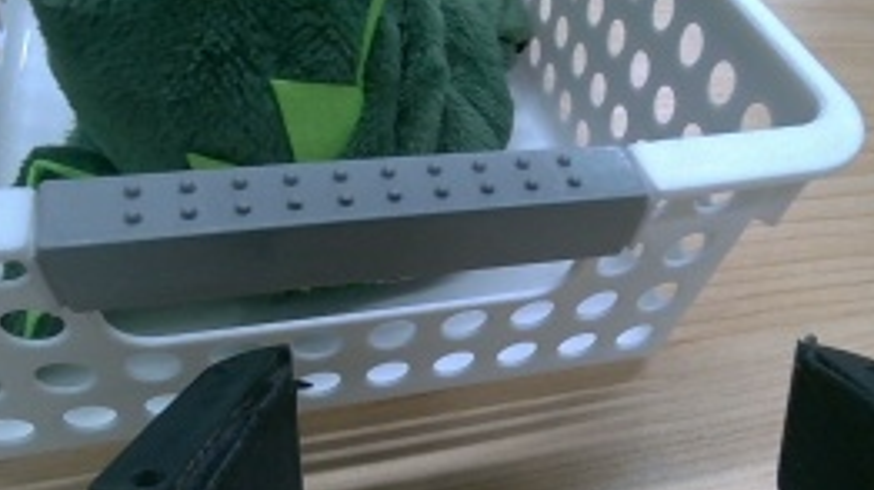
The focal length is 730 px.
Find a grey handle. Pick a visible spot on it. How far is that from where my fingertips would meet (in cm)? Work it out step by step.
Where the fingertips would meet: at (529, 398), depth ≈ 11.4 cm
Grey handle: at (335, 228), depth ≈ 9.2 cm
Ahead = object depth - fingertip depth = 9.2 - 11.4 = -2.2 cm
Right of the fingertips ≈ -2.6 cm
Down from the fingertips ≈ -2.3 cm
Distance = √(ahead² + right² + down²) = √((-2.2)² + (-2.6)² + (-2.3)²) = 4.1 cm
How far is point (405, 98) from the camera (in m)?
0.140
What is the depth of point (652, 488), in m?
0.160
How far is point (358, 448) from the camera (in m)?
0.157
